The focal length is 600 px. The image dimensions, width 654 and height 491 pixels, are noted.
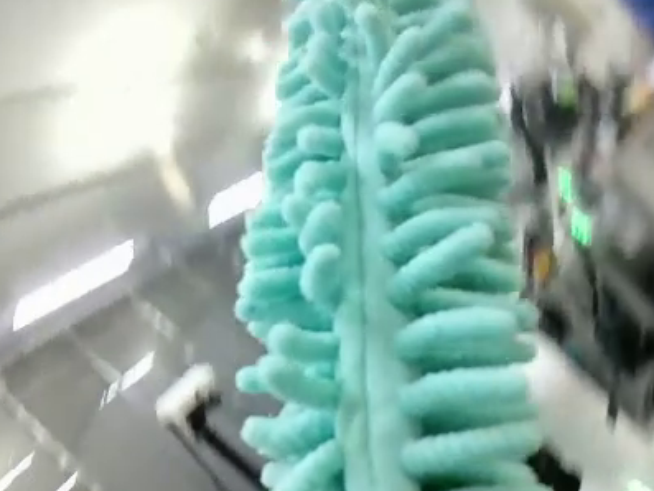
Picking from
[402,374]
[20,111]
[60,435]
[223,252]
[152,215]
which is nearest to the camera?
[402,374]

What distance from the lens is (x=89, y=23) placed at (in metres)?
2.33

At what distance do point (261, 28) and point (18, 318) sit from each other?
2255 millimetres

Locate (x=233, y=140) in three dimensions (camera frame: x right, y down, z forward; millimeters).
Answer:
(-583, -659, 3684)

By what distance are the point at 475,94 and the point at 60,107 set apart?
2835 mm

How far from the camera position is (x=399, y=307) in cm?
10.5

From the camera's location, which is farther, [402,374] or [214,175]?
[214,175]

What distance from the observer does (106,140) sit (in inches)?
115.57

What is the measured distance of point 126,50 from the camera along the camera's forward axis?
258.1 cm

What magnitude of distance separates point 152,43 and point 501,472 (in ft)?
9.42

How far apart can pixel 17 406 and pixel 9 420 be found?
0.11 metres

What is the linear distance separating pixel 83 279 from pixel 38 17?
1.87 meters

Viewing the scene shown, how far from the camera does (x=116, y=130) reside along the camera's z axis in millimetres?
2932

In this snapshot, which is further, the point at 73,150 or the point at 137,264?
the point at 137,264

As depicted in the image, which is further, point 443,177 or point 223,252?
point 223,252

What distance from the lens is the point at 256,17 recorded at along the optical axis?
295.2cm

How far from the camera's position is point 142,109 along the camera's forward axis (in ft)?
9.65

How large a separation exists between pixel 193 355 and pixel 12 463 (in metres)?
1.41

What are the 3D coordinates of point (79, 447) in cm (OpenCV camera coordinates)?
(-137.6, 111.2, 301.1)

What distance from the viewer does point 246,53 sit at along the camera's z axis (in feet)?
10.27

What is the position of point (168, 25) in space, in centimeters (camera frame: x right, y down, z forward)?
(-72.9, -104.0, 262.2)

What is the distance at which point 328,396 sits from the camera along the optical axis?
102 millimetres

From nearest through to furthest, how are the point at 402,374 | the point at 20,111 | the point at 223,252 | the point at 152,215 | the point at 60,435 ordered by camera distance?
the point at 402,374 → the point at 20,111 → the point at 60,435 → the point at 152,215 → the point at 223,252
